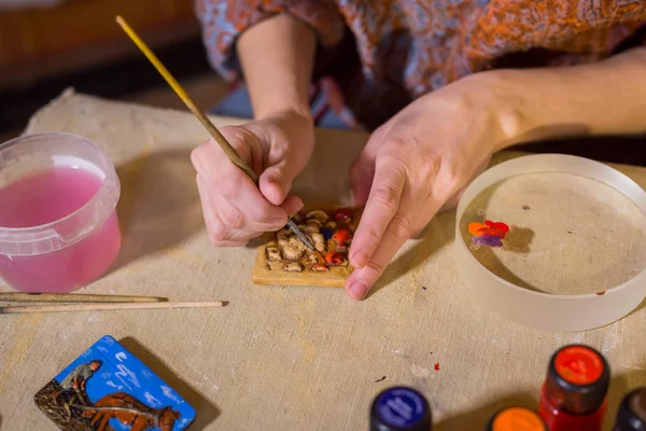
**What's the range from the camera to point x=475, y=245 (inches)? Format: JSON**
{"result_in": 22.0}

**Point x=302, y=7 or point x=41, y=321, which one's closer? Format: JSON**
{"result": "point x=41, y=321"}

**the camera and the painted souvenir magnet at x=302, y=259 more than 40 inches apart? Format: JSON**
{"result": false}

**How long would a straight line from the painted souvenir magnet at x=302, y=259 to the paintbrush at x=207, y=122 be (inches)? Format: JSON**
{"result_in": 3.7}

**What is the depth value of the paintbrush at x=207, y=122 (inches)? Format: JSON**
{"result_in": 20.8}

